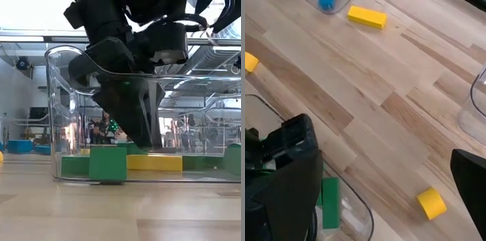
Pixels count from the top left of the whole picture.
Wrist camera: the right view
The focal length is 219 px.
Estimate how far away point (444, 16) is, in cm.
42.2
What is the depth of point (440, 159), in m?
0.349
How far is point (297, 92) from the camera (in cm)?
41.2
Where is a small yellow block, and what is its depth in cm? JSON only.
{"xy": [432, 203], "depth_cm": 31.4}
